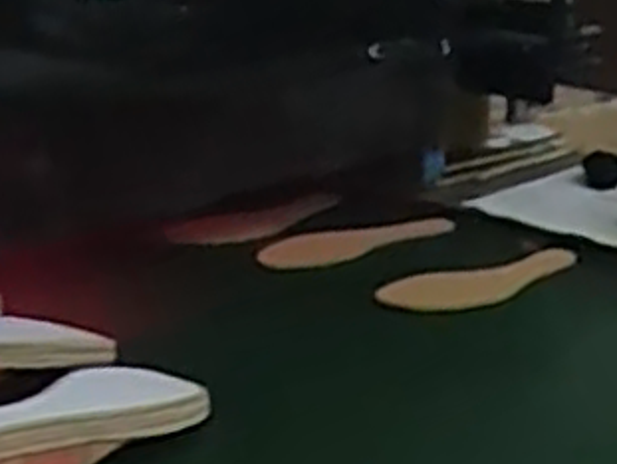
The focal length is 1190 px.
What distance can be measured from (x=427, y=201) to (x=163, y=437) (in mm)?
696

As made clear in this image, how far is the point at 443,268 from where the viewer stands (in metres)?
1.171

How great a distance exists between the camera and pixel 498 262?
1.181 m

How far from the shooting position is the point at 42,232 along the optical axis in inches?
44.05

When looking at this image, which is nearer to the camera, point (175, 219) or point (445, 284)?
point (445, 284)

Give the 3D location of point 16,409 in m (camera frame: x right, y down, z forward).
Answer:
(-0.179, 0.109, 0.745)

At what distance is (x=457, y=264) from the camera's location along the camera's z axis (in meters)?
1.183

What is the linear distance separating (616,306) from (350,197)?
0.383 meters

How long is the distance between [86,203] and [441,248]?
1.172 ft

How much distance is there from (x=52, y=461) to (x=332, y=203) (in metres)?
0.685

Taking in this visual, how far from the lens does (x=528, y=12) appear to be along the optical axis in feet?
4.369

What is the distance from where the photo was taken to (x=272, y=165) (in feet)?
4.269

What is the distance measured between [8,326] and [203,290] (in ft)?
0.923

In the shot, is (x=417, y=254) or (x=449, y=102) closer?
(x=417, y=254)

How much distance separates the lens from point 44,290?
1.099 metres

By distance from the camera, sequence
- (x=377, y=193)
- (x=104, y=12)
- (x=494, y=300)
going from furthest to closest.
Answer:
(x=377, y=193) → (x=494, y=300) → (x=104, y=12)

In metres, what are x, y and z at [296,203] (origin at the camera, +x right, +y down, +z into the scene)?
(-0.013, -0.033, 1.354)

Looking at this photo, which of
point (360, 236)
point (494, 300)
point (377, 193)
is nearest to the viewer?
point (494, 300)

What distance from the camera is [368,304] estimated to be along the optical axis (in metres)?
1.121

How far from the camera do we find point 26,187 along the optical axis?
43.84 inches

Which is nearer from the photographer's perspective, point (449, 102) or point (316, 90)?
point (316, 90)

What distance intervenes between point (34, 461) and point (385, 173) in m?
0.722

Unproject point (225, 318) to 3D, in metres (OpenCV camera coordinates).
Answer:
(-0.078, 0.081, 1.131)
